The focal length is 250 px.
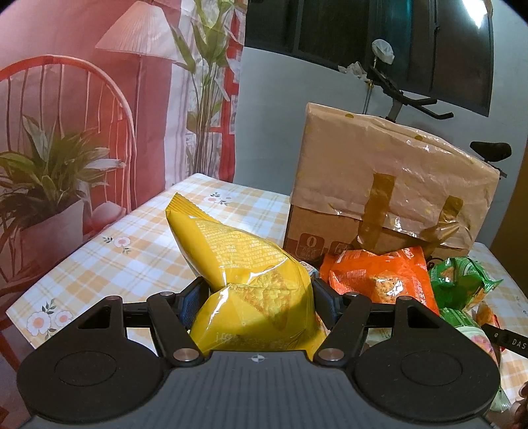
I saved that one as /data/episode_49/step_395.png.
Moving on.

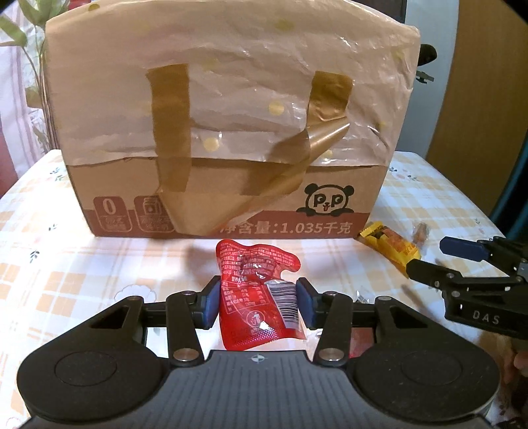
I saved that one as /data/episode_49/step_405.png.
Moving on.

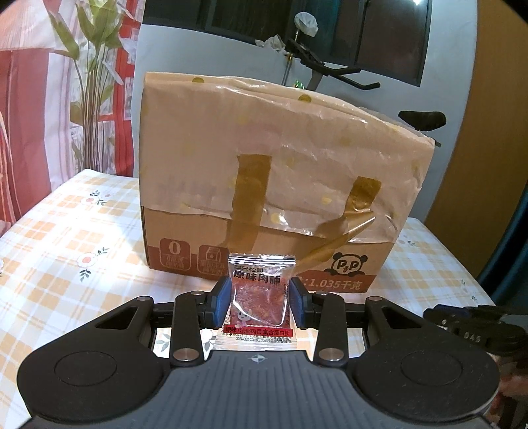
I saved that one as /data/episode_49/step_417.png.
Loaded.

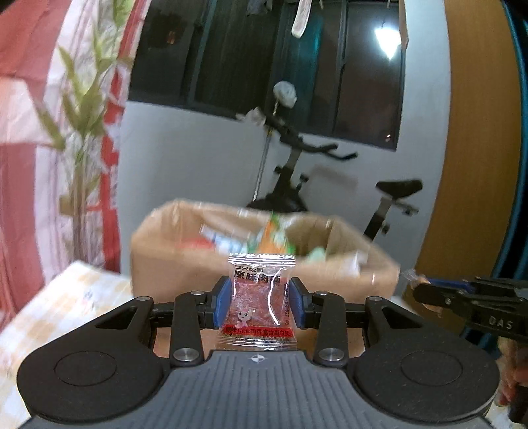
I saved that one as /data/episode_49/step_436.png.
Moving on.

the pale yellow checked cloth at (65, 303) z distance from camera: 14 in
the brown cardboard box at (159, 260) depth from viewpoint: 8 in
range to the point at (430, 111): 41 in
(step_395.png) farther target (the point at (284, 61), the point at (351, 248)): the point at (284, 61)
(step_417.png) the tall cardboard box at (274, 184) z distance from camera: 9 in
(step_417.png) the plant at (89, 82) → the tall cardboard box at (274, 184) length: 23 in
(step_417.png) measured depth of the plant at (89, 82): 17 in
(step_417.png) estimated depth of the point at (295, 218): 9 in
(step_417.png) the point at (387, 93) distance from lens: 45 in
